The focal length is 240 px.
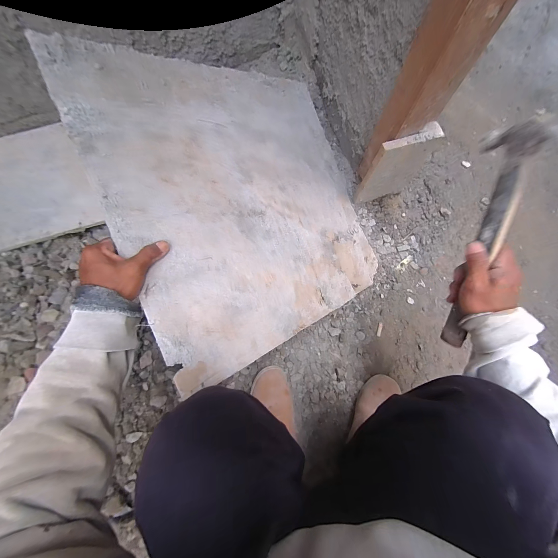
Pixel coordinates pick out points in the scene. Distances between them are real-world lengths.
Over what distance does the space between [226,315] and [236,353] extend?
0.064 meters

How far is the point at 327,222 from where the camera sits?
58.6cm

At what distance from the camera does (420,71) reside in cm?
35.3

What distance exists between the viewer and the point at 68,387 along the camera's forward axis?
253mm

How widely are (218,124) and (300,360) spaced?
22.27 inches

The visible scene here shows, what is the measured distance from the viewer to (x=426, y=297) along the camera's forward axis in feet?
2.098

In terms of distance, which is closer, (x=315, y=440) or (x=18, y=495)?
(x=18, y=495)

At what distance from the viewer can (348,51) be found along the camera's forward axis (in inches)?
20.33

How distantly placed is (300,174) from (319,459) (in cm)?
67.8

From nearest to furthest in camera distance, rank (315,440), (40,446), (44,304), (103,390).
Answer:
(40,446), (103,390), (44,304), (315,440)

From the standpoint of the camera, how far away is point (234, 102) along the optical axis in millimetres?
500

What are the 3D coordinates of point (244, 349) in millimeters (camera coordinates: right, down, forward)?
(-58, 118, 395)

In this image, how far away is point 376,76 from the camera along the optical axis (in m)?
0.456

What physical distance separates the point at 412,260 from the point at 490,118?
59.0 cm

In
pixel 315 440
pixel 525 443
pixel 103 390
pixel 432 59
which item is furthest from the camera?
pixel 315 440

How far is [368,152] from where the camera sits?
55.8 centimetres

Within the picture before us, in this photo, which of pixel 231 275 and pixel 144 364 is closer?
pixel 231 275

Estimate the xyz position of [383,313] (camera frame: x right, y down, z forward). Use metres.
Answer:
(0.279, 0.092, 0.633)

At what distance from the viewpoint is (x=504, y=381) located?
0.303 metres

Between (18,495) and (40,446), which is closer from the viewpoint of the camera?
(18,495)

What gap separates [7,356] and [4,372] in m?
0.030

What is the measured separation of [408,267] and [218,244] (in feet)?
1.723

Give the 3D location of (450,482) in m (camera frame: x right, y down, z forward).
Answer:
(0.163, 0.194, 0.226)
